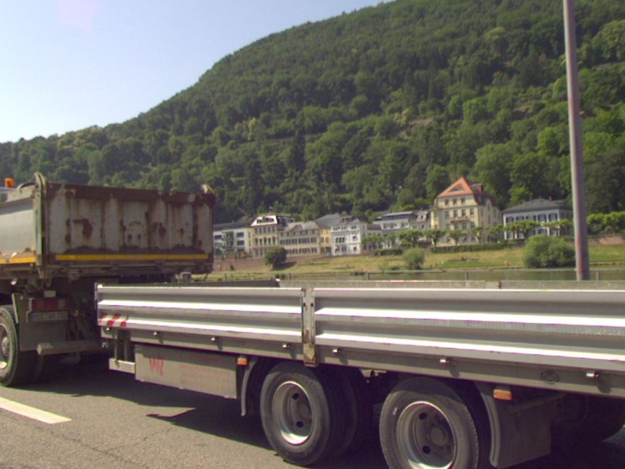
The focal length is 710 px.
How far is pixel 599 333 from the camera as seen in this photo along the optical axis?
3.63m

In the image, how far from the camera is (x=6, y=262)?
9192 millimetres

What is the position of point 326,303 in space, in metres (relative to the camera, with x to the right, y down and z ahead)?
(0.17, 0.81, 8.53)

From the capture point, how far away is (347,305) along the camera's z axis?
831 cm

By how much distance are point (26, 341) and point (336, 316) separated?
5589 mm

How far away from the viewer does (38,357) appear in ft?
30.5

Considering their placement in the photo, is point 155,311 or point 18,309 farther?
point 18,309

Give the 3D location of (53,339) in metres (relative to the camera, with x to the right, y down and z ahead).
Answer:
(-3.37, 1.33, 9.15)

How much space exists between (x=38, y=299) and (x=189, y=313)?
13.0ft

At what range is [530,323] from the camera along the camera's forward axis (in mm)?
3899

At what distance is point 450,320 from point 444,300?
312cm

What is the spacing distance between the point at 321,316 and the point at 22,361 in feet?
18.1

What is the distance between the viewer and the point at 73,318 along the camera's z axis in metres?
9.20

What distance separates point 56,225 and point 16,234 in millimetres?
873

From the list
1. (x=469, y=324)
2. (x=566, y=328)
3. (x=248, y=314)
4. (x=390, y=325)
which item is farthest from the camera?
(x=248, y=314)

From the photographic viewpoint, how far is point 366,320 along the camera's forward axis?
5277mm

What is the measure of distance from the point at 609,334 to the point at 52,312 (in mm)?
7287

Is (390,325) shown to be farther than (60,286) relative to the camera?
No

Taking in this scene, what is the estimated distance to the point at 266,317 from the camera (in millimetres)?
5455

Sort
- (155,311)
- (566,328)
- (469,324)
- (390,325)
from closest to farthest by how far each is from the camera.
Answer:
(566,328)
(469,324)
(390,325)
(155,311)

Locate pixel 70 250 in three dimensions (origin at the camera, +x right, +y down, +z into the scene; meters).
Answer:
(-2.95, 0.19, 8.58)

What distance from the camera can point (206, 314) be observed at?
6013 mm

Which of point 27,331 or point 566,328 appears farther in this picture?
point 27,331
